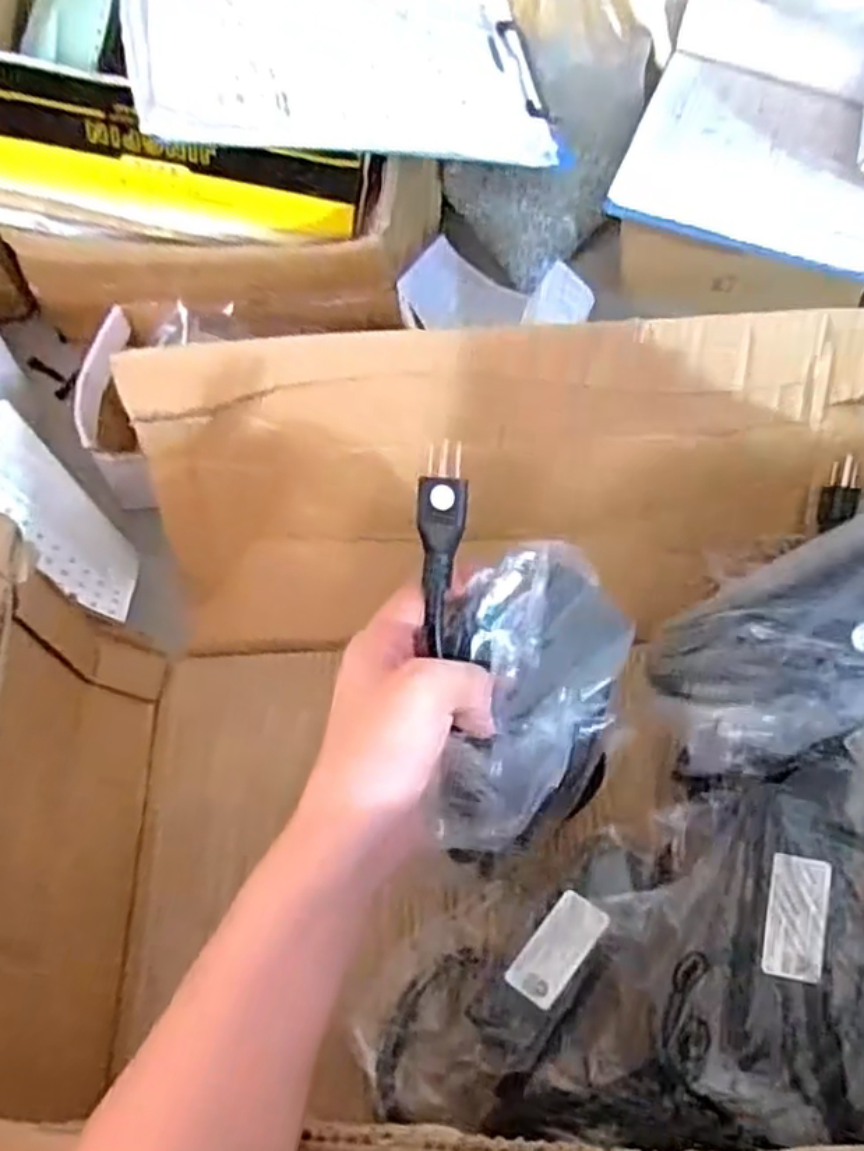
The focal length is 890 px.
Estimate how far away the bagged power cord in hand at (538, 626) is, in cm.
40.5
